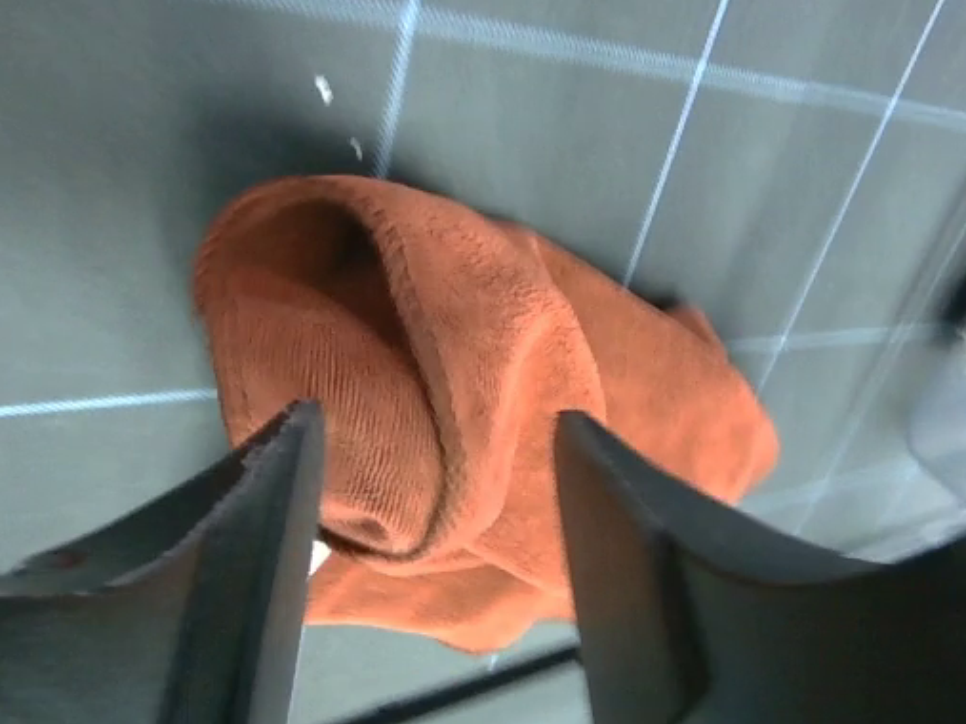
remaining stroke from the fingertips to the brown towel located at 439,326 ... 0.025 m.
